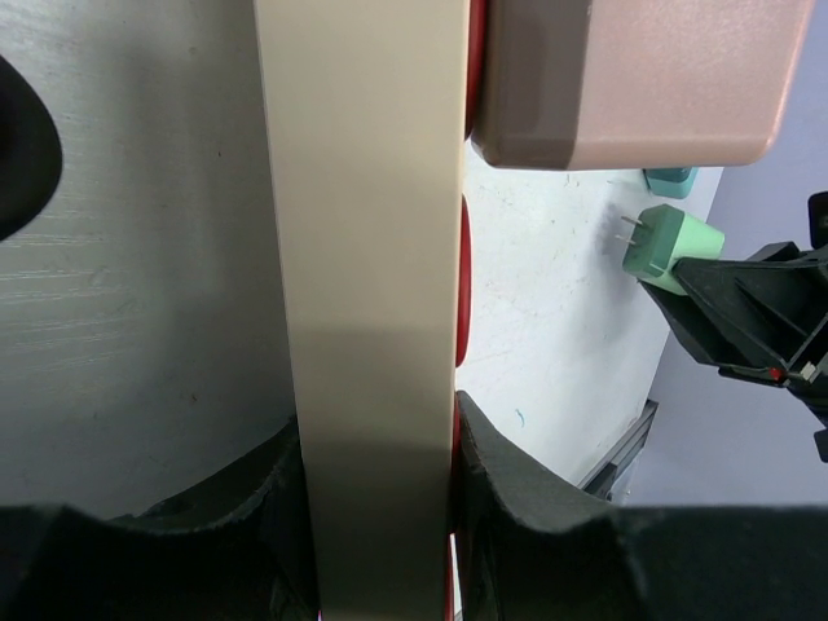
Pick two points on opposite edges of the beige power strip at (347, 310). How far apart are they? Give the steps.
Physical size ≈ 2.7 cm
Edge pixels: (287, 310), (456, 310)
Size in pixels = 456 − 287 = 169 px
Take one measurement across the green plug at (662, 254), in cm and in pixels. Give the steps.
Physical size ≈ 4.4 cm
Edge pixels: (649, 282), (684, 212)
Size in pixels = √((684 − 649)² + (282 − 212)²) = 78 px
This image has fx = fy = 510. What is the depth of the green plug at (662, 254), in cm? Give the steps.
Depth = focal length × physical size / size in pixels = 510 × 4.4 / 78 = 28.8 cm
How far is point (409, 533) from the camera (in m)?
0.099
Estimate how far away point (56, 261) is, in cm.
8.2
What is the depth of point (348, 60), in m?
0.066
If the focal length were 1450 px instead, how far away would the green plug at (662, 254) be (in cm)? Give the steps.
Depth = focal length × physical size / size in pixels = 1450 × 4.4 / 78 = 81.8 cm
